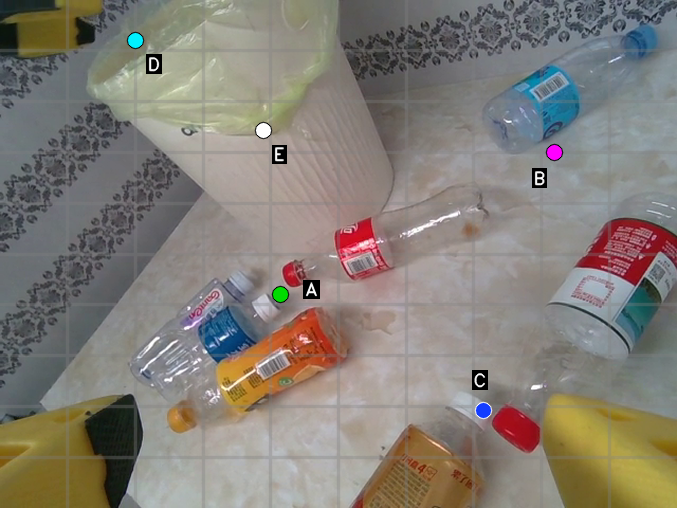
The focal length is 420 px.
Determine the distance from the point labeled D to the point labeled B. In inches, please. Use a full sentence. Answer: Between the point labeled D and the point labeled B, the distance is 20.4 inches.
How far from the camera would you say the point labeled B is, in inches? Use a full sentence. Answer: The estimated depth of the point labeled B from the camera is 18.7 inches.
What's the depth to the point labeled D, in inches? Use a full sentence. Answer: In this image, the depth of the point labeled D is roughly 19.8 inches.
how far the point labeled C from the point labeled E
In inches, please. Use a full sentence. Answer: In the real scene, the point labeled C and the point labeled E are separated by 12.2 inches, point to point.
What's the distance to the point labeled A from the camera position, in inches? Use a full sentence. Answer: From the look of it, the point labeled A is 21.5 inches from the camera.
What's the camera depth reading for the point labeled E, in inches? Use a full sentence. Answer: The point labeled E appears at a camera distance of 15.7 inches.
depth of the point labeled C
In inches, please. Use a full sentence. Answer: The point labeled C is at a depth of 12.0 inches.
